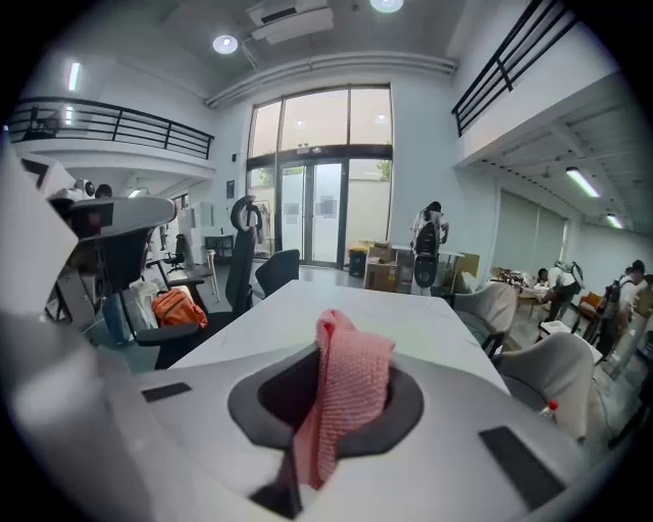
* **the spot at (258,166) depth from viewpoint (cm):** 329
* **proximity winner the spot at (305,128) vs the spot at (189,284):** spot at (189,284)
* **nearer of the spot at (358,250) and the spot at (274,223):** spot at (358,250)
